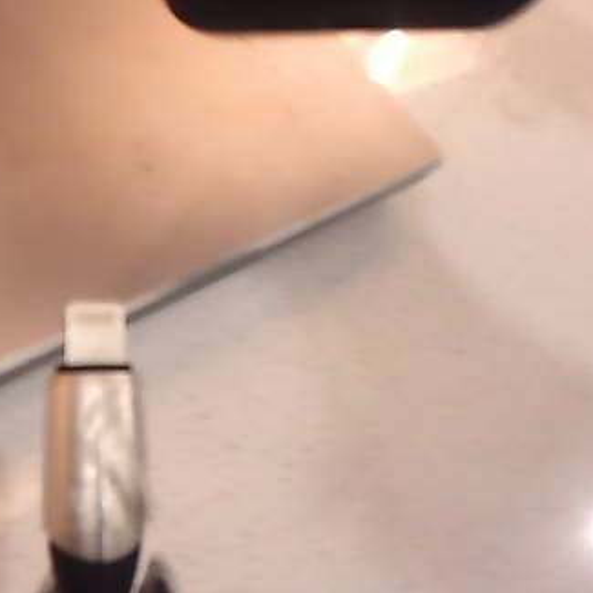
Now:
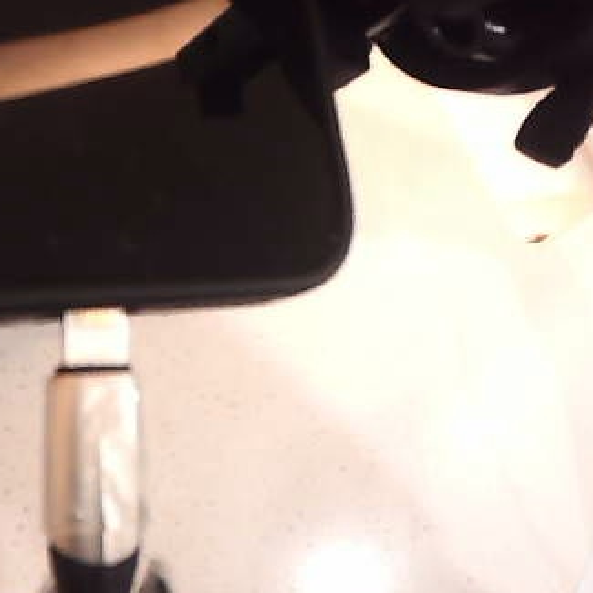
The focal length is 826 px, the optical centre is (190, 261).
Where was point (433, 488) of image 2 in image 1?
out of view
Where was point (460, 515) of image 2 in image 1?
out of view
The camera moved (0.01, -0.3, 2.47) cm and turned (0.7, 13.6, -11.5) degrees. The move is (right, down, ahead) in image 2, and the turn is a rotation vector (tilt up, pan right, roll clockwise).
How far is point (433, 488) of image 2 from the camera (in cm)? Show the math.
Same point in image 1: out of view, so can't triangulate
Depth by eye ≈ 31.3 cm
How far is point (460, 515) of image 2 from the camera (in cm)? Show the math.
Same point in image 1: out of view, so can't triangulate
Depth by eye ≈ 31.8 cm
